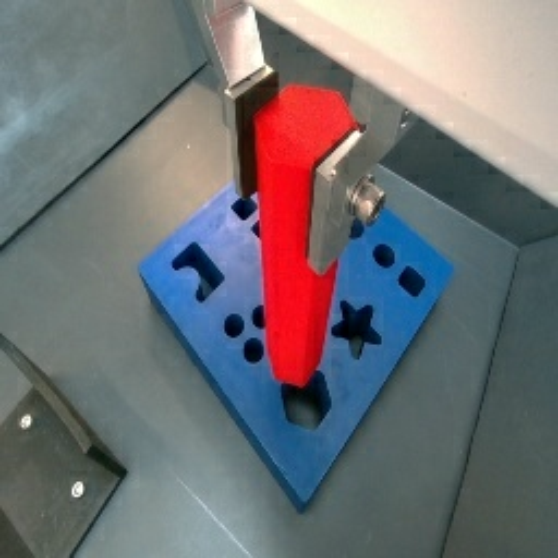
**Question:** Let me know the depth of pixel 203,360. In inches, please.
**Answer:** 11.8 inches

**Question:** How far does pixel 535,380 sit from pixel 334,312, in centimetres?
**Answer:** 18.7 centimetres

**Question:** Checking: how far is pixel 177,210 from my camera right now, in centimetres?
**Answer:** 43.8 centimetres

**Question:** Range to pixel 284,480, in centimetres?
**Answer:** 26.9 centimetres

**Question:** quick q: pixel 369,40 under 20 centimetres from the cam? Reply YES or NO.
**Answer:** YES

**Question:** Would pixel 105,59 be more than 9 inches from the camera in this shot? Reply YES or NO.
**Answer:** YES

